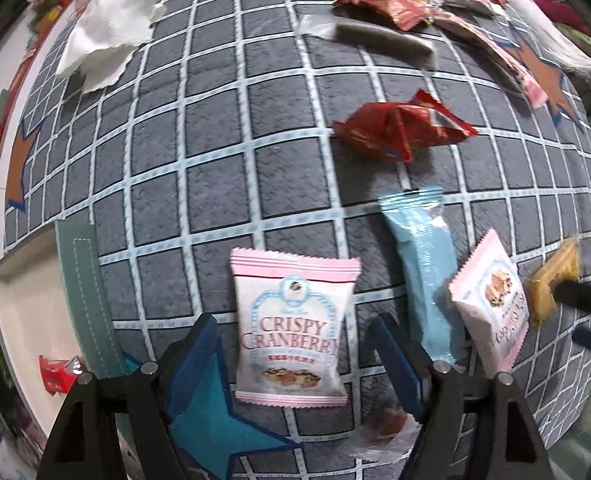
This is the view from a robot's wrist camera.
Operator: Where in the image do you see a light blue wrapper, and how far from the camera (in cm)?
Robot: (425,276), 10.6 centimeters
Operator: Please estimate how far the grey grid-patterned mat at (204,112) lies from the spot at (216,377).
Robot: About 15.0 centimeters apart.
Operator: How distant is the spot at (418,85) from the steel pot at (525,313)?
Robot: This image doesn't seem to have a steel pot in it.
